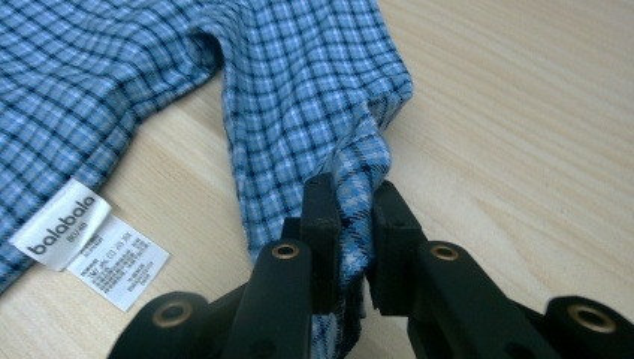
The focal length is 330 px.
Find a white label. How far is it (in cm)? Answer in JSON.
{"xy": [54, 235], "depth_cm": 12.0}
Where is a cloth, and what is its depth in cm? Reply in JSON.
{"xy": [102, 57], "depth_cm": 15.4}
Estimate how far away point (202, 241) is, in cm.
13.2
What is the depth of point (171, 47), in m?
0.159
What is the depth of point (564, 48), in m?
0.210
